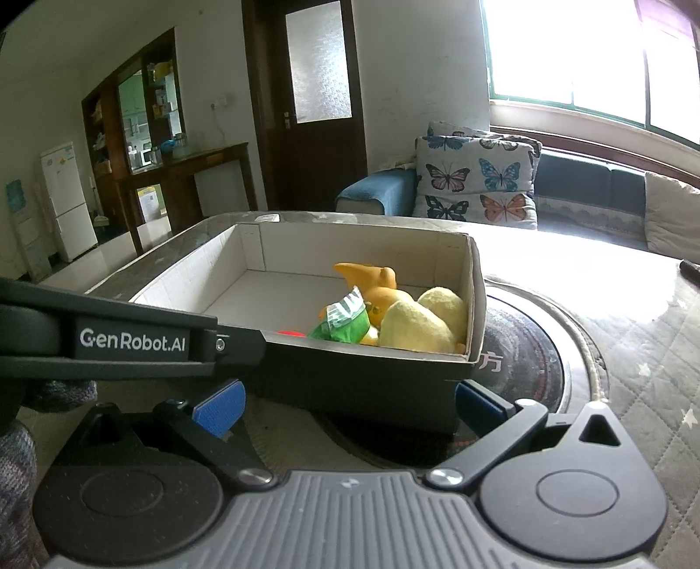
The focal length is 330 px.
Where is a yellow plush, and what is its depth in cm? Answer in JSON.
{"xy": [409, 327], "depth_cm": 20.7}
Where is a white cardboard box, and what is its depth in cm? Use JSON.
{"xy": [268, 277], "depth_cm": 39.2}
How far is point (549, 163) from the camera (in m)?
1.380
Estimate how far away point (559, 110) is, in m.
1.690
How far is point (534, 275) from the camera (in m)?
0.366
